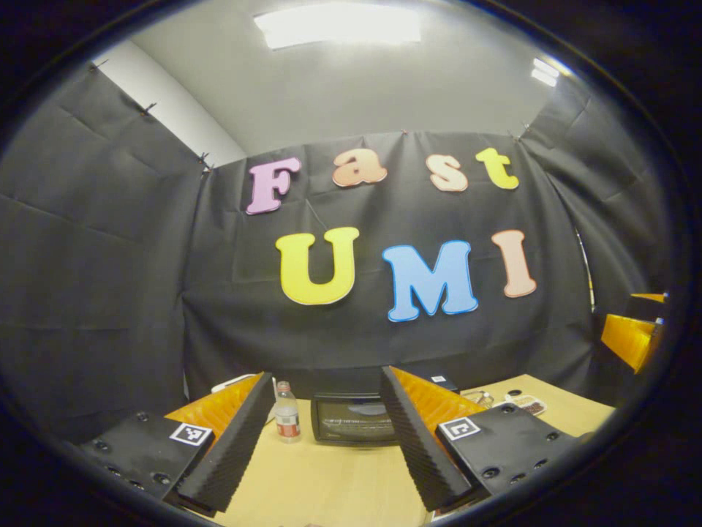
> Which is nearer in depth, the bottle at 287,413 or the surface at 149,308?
The bottle at 287,413
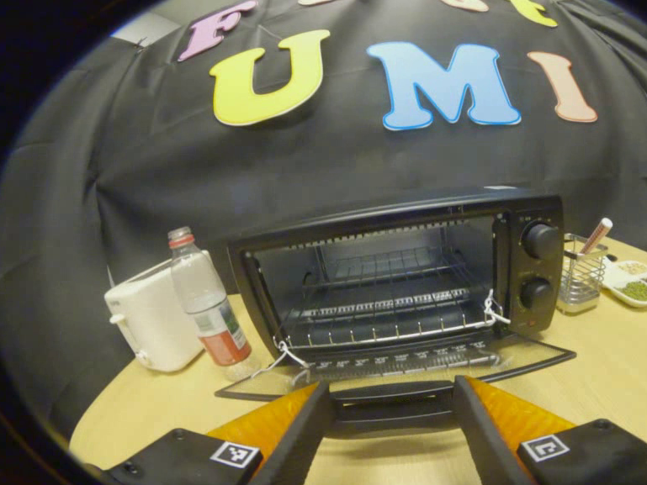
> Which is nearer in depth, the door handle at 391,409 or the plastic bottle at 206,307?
The door handle
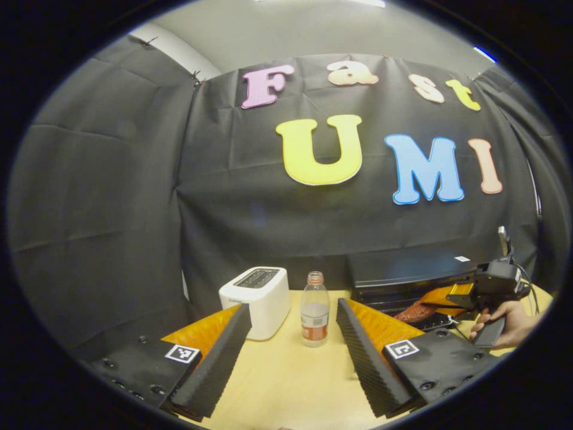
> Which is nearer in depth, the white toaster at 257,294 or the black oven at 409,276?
The black oven
